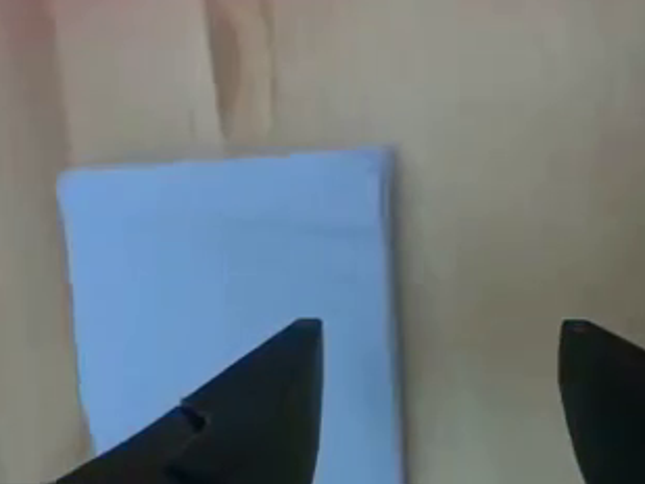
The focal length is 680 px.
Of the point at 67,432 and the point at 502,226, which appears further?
the point at 67,432

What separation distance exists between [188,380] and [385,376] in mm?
47

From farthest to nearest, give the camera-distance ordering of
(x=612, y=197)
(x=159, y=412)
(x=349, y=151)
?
(x=159, y=412), (x=349, y=151), (x=612, y=197)

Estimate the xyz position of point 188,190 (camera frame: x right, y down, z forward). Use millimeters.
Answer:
(-28, -11, 149)

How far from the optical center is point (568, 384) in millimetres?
98

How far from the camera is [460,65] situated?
12.0cm

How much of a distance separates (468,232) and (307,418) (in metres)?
0.050

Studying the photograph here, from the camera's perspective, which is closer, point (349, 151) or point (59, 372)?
point (349, 151)

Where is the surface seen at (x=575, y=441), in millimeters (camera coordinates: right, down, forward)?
(37, 29, 95)

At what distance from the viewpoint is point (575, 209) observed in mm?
114

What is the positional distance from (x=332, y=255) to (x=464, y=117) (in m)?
0.038

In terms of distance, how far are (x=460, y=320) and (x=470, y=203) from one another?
22 millimetres

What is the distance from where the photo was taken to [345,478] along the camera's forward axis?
0.140 metres

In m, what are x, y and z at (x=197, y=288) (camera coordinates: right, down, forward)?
(-0.027, 0.010, 0.151)

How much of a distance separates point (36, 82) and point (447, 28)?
10.1 centimetres

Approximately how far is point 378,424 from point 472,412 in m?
0.020

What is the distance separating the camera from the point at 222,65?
0.467 feet

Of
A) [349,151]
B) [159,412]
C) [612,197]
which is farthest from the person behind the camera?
[159,412]

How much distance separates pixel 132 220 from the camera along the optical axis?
0.157 m

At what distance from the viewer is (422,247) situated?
0.127 metres

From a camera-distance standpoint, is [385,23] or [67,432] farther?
[67,432]

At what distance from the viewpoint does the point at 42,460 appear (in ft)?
0.582

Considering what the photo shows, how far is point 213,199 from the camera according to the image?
147 mm
